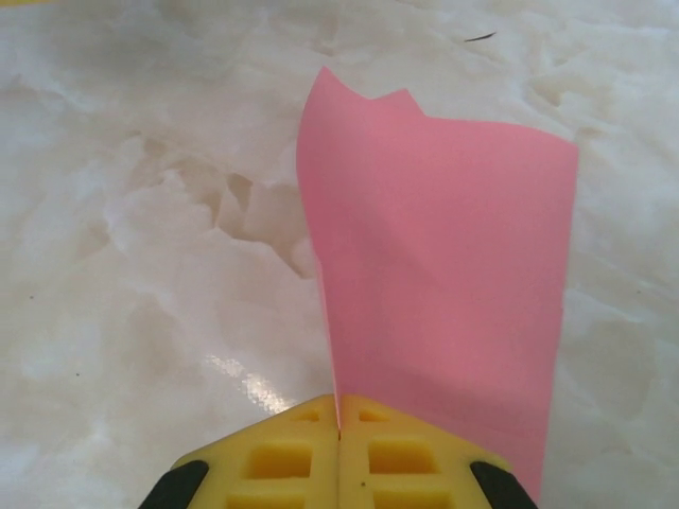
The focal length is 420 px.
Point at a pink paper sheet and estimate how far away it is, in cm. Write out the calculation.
Position in the image: (439, 217)
Edges: (319, 269), (561, 300)
Apparent span = sqrt((561 - 319)**2 + (300 - 269)**2) = 244 px
Real span ~ 7.0 cm
Depth = focal length * real span / apparent span = 420 * 7.0 / 244 = 12.0 cm
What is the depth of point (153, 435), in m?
0.106
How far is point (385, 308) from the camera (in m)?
0.118
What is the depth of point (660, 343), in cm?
11.4
